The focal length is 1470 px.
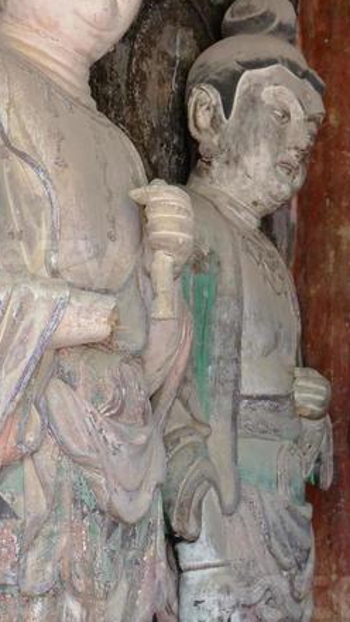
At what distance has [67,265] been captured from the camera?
12.6ft

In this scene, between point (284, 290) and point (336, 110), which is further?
point (336, 110)

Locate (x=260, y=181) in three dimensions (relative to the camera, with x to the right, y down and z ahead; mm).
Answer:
(294, -446, 5045)

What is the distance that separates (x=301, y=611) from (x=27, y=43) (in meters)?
1.96

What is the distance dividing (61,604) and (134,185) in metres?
1.25

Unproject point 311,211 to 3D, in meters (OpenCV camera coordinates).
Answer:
(0.55, -0.40, 5.91)

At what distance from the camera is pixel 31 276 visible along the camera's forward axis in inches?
147

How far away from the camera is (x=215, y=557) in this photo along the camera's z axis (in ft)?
14.5

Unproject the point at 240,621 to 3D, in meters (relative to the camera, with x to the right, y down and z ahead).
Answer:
(0.20, 0.93, 4.42)

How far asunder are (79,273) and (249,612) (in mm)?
1253

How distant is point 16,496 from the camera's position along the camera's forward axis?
11.7 ft

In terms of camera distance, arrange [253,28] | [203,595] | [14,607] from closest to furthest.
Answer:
[14,607] → [203,595] → [253,28]

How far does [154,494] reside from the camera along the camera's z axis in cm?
394

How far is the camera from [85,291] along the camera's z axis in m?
3.68

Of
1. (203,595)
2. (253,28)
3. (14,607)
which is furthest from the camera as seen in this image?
(253,28)

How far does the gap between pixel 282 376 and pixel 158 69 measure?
124 centimetres

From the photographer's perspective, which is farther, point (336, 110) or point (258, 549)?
point (336, 110)

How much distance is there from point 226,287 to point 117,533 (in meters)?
1.16

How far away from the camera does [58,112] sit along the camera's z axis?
13.3 ft

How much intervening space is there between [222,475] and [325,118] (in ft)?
6.74

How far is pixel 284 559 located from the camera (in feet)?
15.0

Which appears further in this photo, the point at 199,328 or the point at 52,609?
the point at 199,328

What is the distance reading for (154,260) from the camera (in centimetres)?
407
